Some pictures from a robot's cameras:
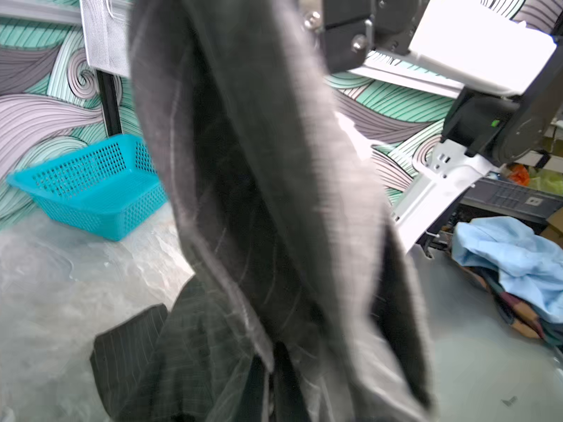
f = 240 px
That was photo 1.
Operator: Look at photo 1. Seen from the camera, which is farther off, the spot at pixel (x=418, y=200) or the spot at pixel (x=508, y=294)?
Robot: The spot at pixel (x=508, y=294).
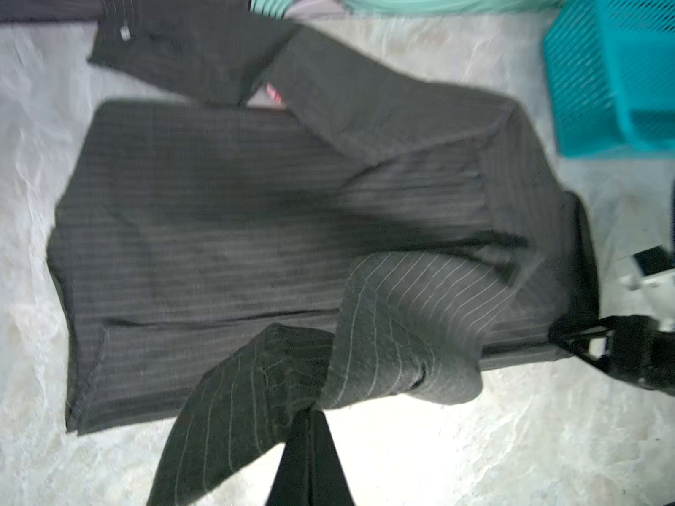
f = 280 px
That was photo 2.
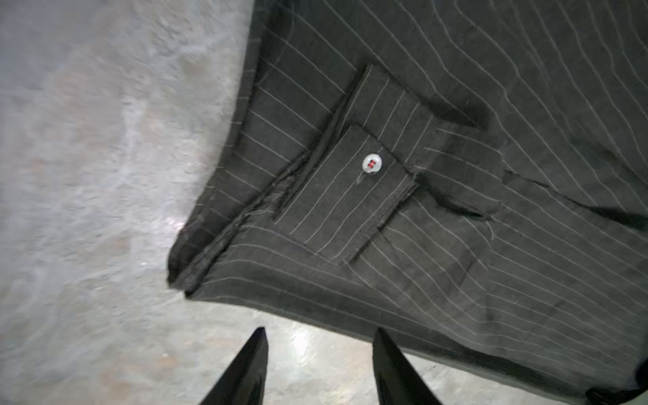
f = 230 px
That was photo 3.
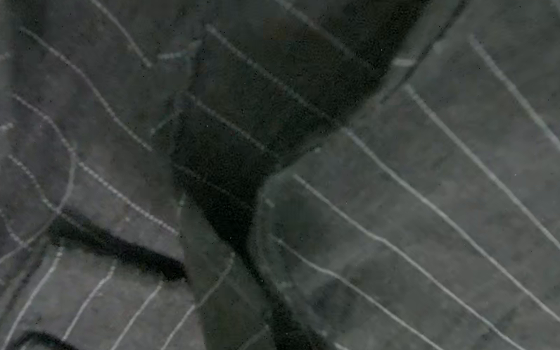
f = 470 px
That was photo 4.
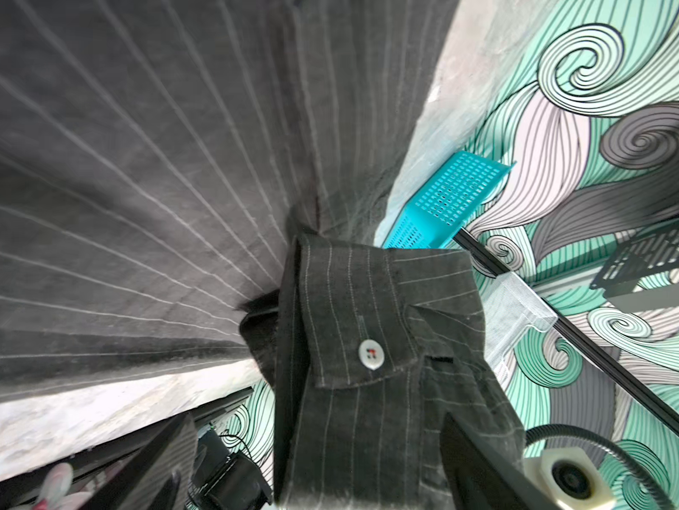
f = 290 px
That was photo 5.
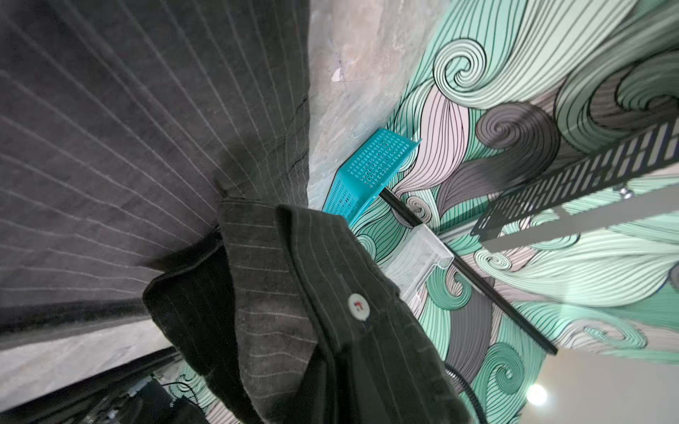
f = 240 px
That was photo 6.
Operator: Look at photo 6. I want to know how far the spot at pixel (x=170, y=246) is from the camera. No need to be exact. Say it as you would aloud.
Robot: Nineteen centimetres.
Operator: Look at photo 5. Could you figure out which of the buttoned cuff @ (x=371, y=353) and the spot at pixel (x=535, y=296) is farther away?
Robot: The spot at pixel (x=535, y=296).
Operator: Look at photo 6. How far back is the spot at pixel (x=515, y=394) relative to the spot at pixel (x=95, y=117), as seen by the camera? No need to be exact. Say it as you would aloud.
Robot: Seventy-five centimetres.
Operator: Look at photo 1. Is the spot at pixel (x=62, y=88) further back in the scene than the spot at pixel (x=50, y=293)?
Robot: Yes.
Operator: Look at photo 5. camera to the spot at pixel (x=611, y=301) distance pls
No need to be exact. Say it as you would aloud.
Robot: Fifty-two centimetres.
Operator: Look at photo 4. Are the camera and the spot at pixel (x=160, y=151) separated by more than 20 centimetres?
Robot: No.
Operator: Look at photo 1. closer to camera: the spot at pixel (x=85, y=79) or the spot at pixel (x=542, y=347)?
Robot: The spot at pixel (x=542, y=347).
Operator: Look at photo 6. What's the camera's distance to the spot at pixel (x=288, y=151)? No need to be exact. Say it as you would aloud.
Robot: Twenty-four centimetres.
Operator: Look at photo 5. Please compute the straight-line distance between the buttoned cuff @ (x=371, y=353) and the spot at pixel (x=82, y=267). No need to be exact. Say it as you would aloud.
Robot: Twelve centimetres.
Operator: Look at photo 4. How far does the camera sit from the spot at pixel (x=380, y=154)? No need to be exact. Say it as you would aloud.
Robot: Ten centimetres.
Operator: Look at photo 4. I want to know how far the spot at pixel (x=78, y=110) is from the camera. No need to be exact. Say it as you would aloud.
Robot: Nine centimetres.
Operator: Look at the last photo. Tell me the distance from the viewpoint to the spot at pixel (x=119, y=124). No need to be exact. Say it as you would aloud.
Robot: Ten centimetres.
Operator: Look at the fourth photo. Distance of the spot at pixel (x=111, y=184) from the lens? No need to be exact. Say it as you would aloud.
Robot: Nine centimetres.
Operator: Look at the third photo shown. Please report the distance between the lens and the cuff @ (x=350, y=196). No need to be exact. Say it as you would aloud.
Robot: Fifteen centimetres.
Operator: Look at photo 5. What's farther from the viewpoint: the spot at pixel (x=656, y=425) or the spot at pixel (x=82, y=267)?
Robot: The spot at pixel (x=656, y=425).
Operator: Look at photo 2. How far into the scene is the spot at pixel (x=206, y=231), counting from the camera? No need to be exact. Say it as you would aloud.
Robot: Thirty-four centimetres.
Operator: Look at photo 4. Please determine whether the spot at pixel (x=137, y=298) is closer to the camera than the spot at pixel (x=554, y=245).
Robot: Yes.
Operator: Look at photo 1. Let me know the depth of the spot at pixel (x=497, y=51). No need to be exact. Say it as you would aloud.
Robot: Twenty-five centimetres.
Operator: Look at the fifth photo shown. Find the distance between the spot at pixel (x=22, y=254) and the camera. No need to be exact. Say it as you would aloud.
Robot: Seven centimetres.
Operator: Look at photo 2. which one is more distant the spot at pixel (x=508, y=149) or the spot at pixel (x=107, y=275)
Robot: The spot at pixel (x=508, y=149).
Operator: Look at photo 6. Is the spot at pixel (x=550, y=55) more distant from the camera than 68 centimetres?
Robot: No.
